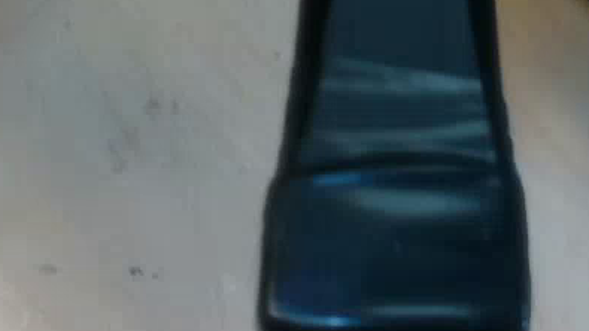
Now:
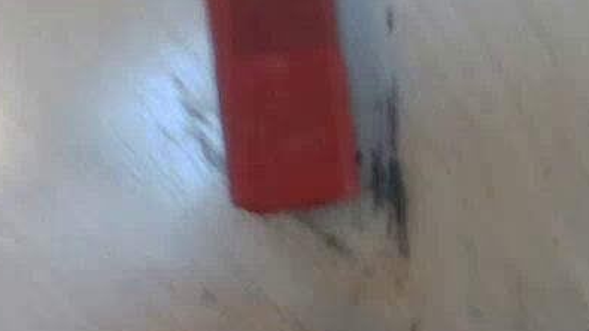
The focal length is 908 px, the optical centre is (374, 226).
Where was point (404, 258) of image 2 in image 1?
out of view
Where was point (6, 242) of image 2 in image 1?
out of view
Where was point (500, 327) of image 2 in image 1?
out of view
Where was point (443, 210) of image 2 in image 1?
out of view
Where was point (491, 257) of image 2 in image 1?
out of view
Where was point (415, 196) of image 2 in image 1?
out of view
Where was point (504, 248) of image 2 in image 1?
out of view
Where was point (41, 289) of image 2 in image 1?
out of view
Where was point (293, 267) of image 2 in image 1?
out of view
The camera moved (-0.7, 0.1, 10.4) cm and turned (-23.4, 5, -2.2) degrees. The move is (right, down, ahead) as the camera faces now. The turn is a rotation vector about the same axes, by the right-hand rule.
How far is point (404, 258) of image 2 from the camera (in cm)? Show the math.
Match in image 1: out of view, so can't triangulate
Depth by eye ~ 19.0 cm
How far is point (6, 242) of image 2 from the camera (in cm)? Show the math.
Match in image 1: out of view, so can't triangulate
Depth by eye ~ 18.2 cm
